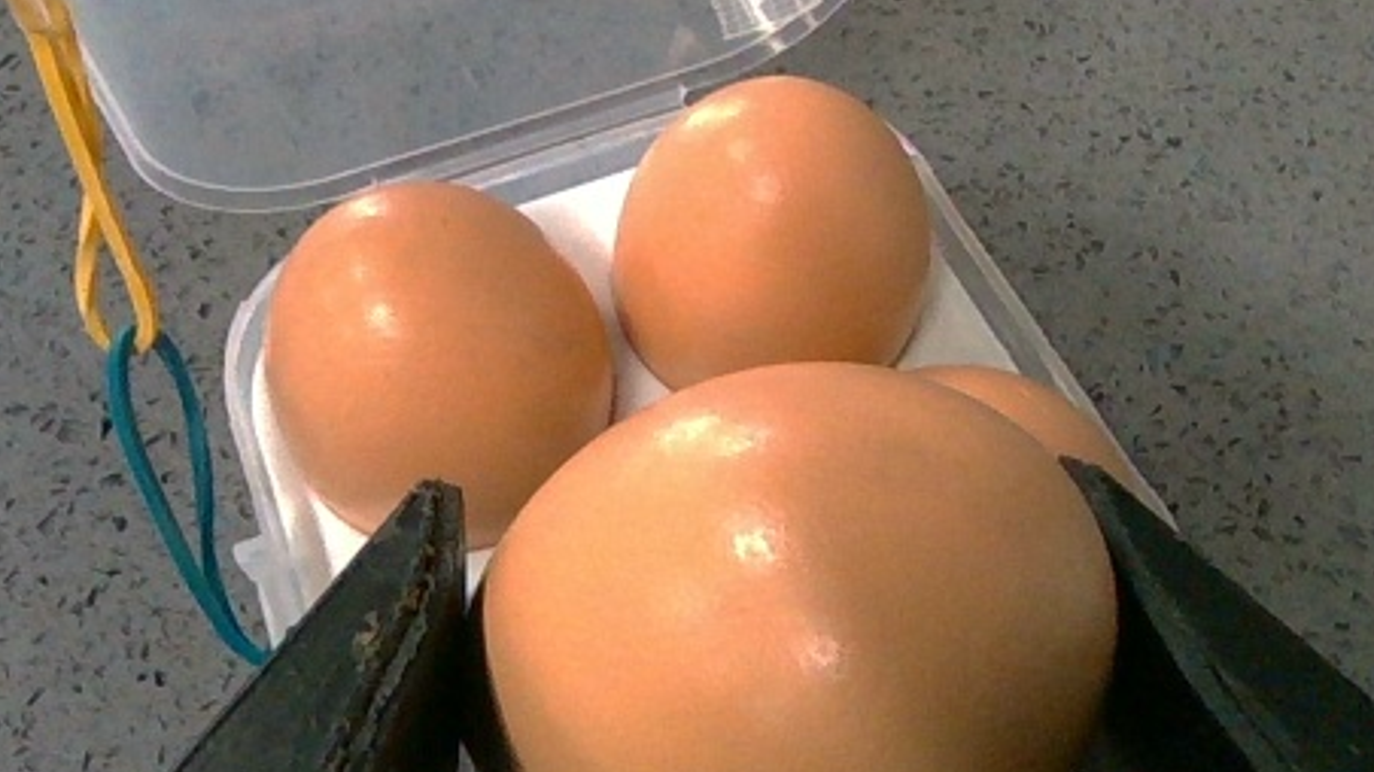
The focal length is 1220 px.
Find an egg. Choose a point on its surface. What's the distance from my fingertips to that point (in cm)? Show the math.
Where the fingertips would meet: at (726, 515), depth ≈ 10.0 cm
Egg: at (800, 615), depth ≈ 7.5 cm
Ahead = object depth − fingertip depth = 7.5 − 10.0 = -2.5 cm
Right of the fingertips ≈ 0.3 cm
Down from the fingertips ≈ 0.1 cm
Straight-line distance = √(ahead² + right² + down²) = √((-2.5)² + 0.3² + 0.1²) = 2.5 cm
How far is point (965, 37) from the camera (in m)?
0.247
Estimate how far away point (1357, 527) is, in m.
0.186
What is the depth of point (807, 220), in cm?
14.5
